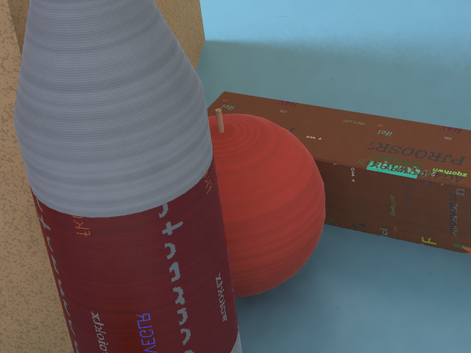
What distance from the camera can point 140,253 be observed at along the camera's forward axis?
0.32 m

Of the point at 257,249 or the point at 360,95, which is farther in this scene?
the point at 360,95

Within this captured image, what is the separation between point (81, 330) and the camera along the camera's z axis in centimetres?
35.0

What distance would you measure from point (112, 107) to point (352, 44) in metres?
0.36

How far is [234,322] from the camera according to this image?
370 millimetres

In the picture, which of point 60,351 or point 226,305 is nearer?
point 226,305

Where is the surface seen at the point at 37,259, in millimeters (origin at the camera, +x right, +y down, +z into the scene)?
(-74, 31, 391)

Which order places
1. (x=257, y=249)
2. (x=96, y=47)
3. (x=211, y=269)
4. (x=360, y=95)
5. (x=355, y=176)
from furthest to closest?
(x=360, y=95) > (x=355, y=176) > (x=257, y=249) > (x=211, y=269) > (x=96, y=47)

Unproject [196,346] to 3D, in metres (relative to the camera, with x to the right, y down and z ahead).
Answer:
(-0.013, 0.057, 0.351)

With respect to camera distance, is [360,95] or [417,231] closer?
[417,231]

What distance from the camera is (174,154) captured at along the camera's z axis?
1.024 feet

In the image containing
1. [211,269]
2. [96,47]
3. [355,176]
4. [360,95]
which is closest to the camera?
[96,47]

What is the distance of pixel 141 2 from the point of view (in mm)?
302

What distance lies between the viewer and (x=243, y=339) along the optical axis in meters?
0.43

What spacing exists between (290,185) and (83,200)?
12.4cm

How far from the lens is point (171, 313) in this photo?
0.34 meters

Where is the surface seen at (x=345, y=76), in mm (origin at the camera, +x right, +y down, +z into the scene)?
(64, -58, 608)

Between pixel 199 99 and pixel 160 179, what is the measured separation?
28 mm

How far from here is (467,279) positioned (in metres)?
0.45

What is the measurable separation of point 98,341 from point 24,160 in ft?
0.22

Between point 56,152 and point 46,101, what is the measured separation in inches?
0.60

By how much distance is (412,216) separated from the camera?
0.46 meters

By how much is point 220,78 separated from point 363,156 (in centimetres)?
17.5
